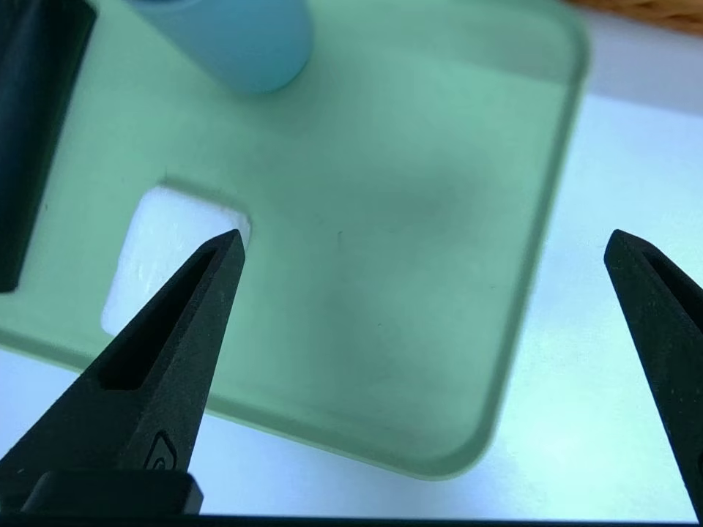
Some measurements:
[INFO] the spot at 623,396 distance from viewpoint: 9.7 inches
[INFO] the spot at 652,80 distance from viewpoint: 9.9 inches
[INFO] the spot at 278,332 distance from viewpoint: 10.9 inches
